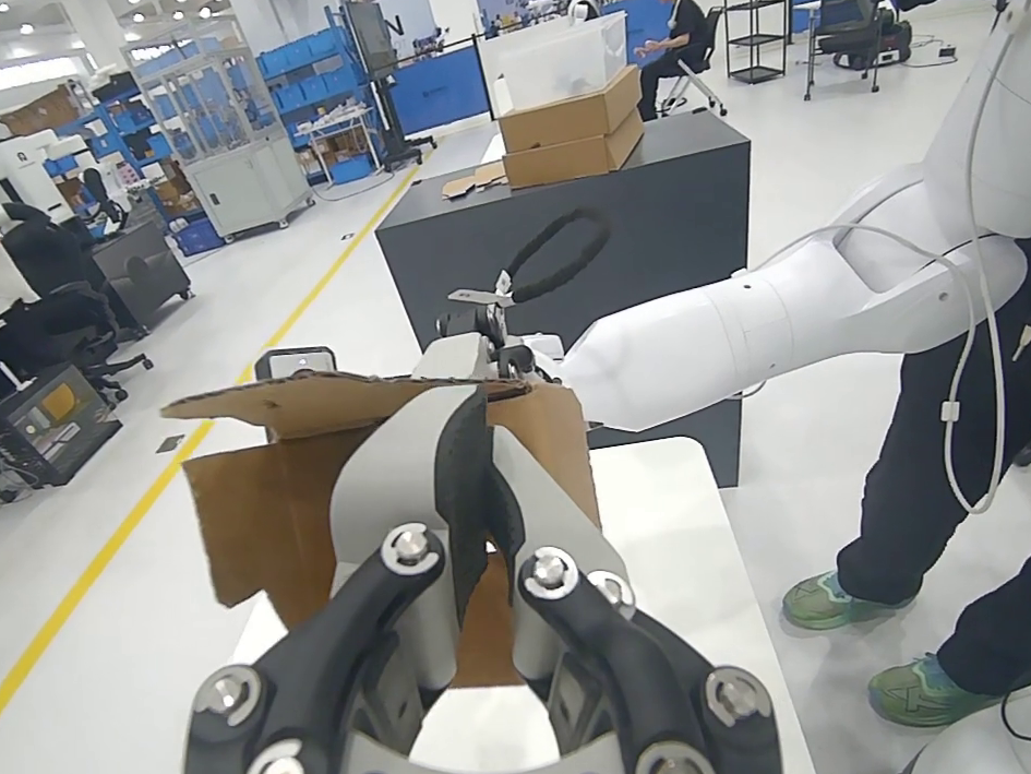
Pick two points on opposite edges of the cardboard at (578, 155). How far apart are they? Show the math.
Physical span: about 29.1 cm
Endpoints: (510, 180), (643, 132)
Span in the image = sqrt((643 - 510)^2 + (180 - 132)^2) = 141 px
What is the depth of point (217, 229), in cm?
512.2
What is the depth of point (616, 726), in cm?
6.7
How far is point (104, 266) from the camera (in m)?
3.462
